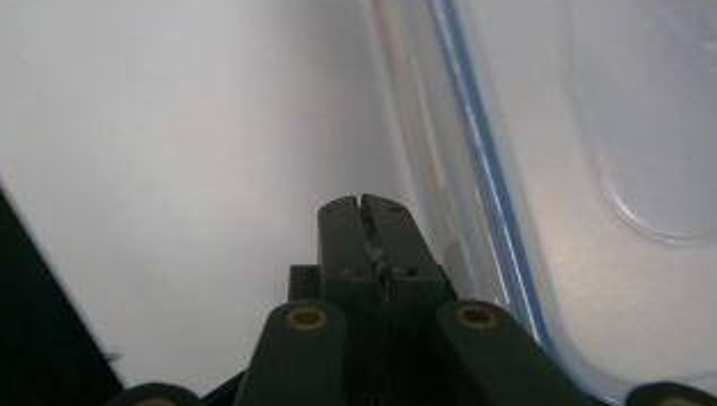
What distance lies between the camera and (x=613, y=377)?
0.128 meters

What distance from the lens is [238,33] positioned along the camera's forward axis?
169 millimetres

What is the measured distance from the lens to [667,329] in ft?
0.452

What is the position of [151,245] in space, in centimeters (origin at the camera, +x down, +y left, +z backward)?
(1.3, 6.2, -14.5)

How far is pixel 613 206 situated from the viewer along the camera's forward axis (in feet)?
0.516

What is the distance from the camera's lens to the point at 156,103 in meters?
0.159

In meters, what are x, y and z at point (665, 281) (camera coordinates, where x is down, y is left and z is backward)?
(0.023, -0.089, -0.152)

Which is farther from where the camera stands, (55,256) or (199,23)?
(199,23)

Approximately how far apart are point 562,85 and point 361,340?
0.126m

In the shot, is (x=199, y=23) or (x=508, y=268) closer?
(x=508, y=268)

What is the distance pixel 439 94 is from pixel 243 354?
0.101 m

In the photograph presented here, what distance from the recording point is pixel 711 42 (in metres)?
0.175

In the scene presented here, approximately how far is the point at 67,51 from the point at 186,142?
0.186 ft

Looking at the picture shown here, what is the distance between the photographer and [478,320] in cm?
7.6

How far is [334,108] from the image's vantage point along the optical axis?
0.530 feet

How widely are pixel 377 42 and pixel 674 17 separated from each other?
0.101m

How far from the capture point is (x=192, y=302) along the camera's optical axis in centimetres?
14.0

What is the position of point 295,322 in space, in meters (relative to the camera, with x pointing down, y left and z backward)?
(0.017, 0.009, -0.071)

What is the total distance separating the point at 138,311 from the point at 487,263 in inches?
3.98

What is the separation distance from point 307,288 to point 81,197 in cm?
9.9
